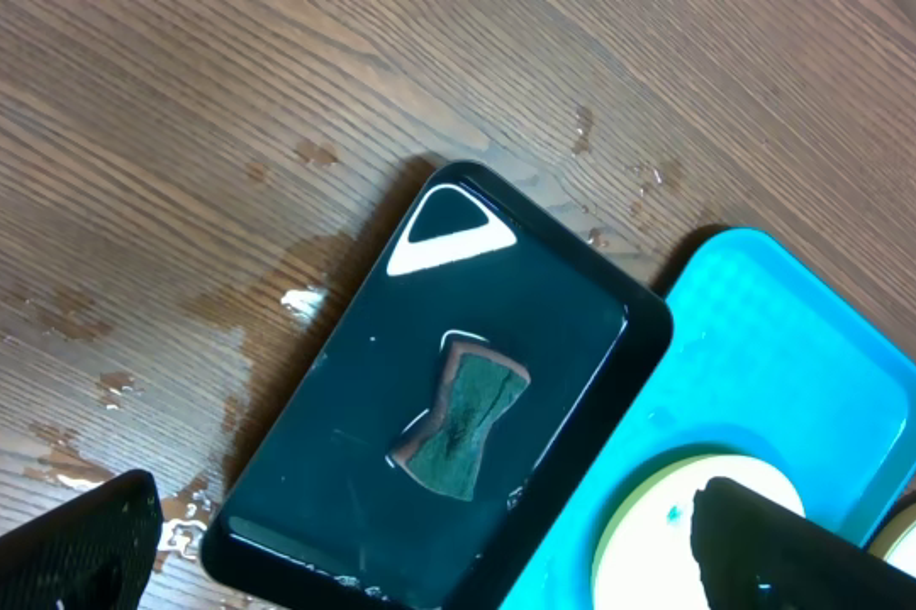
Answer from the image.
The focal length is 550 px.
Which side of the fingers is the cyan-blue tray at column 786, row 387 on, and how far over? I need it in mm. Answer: 278 mm to the right
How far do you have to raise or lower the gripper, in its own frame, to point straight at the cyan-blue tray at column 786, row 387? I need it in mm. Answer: 170 mm down
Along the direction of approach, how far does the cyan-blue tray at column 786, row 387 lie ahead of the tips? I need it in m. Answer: 0.283 m
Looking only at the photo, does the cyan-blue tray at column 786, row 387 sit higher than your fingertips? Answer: yes
